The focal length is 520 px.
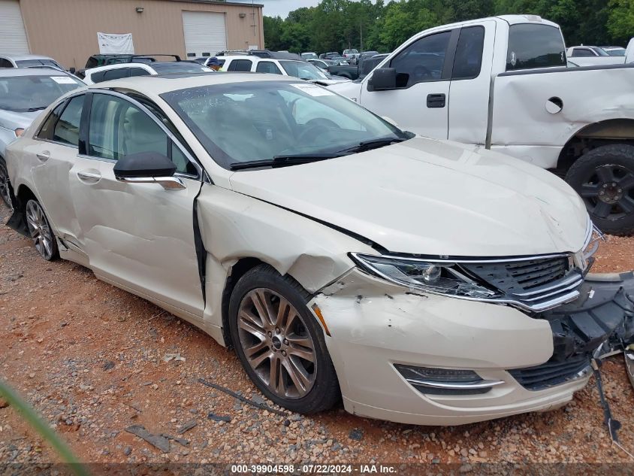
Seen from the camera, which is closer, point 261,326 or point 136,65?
point 261,326

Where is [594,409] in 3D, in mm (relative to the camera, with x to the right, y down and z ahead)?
(1351, 834, 2534)

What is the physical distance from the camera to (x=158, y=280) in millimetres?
3237

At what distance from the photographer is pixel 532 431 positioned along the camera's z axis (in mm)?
2429

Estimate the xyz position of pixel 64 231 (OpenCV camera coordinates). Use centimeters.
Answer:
(-203, -5, 420)

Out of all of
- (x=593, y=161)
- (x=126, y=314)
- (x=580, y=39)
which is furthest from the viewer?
(x=580, y=39)

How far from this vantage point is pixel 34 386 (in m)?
3.07

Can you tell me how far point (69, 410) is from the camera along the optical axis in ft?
9.27

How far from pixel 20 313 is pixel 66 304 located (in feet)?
1.09

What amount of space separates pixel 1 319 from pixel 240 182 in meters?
2.53

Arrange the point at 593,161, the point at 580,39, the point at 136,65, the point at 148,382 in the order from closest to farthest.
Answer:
1. the point at 148,382
2. the point at 593,161
3. the point at 136,65
4. the point at 580,39

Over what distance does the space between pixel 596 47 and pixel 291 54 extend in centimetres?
1220

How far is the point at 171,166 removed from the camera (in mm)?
2868

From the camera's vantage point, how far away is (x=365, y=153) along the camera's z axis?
3.20 m

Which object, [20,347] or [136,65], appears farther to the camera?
[136,65]

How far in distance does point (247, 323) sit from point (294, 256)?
628mm

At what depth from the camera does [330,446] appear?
8.04 ft

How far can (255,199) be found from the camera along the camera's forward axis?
263 centimetres

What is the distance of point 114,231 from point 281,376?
1586mm

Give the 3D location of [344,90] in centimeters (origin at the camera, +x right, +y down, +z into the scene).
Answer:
(35, -187, 661)

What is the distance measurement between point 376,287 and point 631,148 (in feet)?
11.6

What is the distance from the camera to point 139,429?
2657 millimetres

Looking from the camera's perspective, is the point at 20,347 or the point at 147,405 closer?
the point at 147,405
